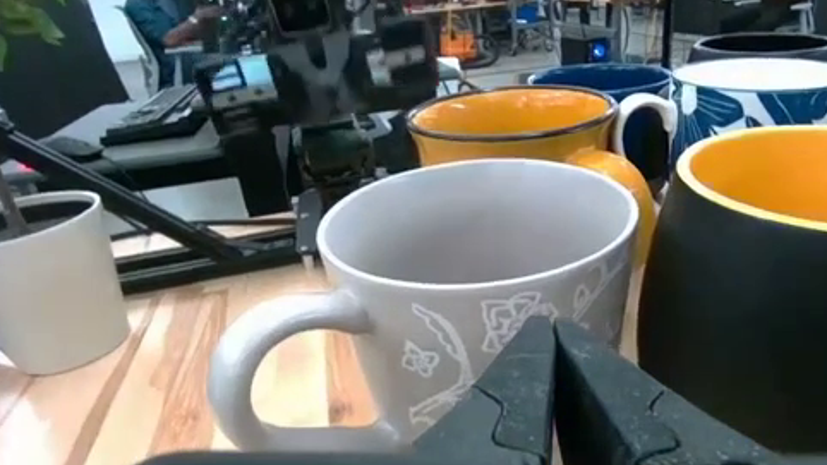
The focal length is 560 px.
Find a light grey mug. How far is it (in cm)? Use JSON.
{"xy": [479, 306], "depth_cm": 15.4}
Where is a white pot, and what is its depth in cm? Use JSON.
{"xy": [31, 278], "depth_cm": 51.0}
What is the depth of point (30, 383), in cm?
54.6
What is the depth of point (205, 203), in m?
1.177
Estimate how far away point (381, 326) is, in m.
0.164
